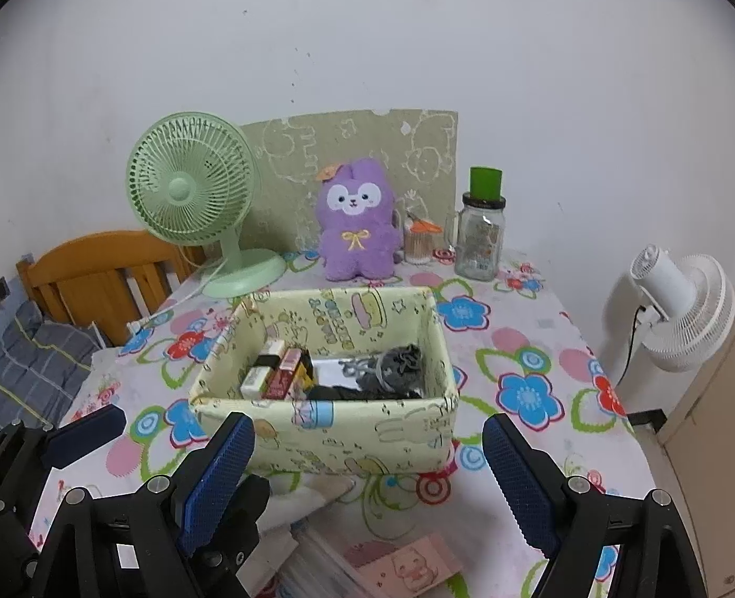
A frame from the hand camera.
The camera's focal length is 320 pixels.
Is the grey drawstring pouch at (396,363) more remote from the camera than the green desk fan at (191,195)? no
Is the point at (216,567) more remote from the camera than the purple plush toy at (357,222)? no
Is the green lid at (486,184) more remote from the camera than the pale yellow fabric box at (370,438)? yes
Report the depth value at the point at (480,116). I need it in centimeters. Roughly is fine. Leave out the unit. 51
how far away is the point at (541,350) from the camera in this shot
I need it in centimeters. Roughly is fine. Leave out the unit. 37
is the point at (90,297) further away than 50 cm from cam yes
